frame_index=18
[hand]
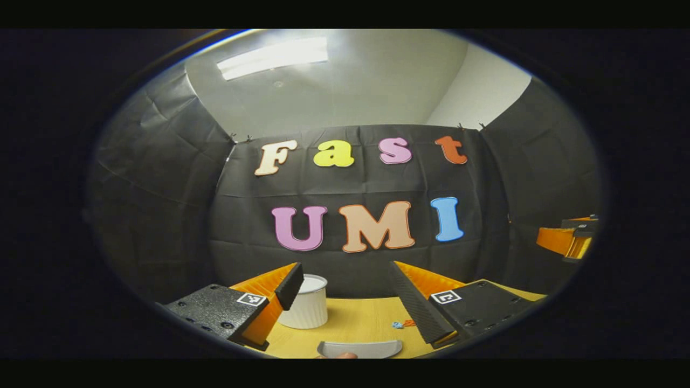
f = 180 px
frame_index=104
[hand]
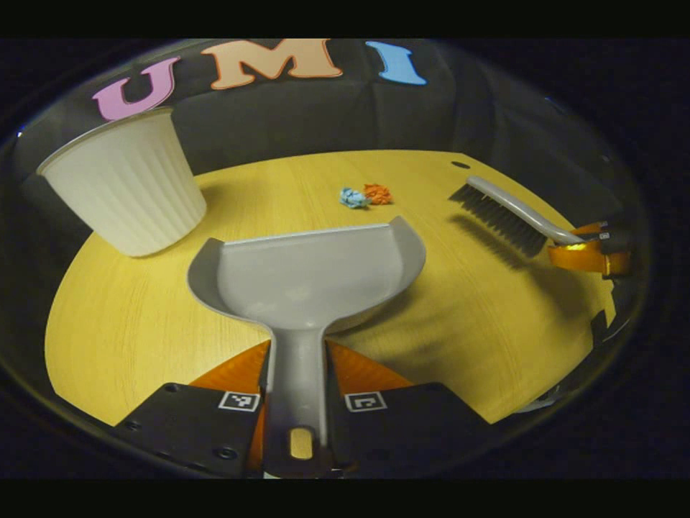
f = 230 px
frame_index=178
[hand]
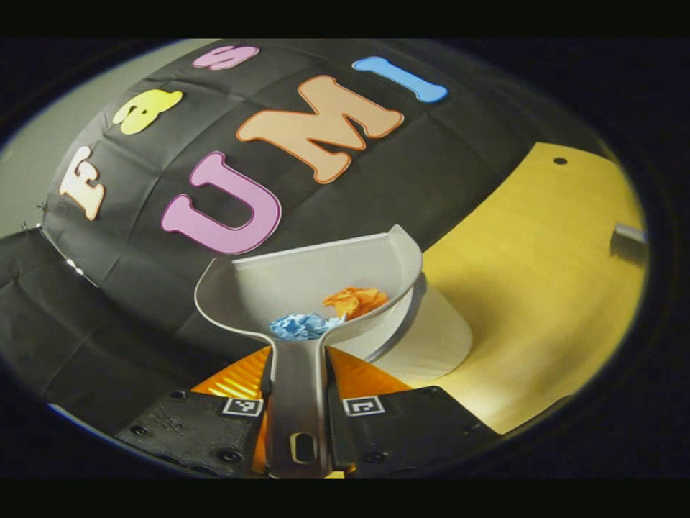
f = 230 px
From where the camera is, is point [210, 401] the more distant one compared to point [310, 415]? No.
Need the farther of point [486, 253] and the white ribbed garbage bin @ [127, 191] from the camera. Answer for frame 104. Point [486, 253].
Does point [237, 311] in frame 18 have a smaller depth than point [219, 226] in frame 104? Yes.
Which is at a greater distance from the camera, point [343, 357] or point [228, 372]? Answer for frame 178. Point [343, 357].
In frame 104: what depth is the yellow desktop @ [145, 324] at 17.6 cm.
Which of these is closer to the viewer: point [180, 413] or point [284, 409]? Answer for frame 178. Point [180, 413].
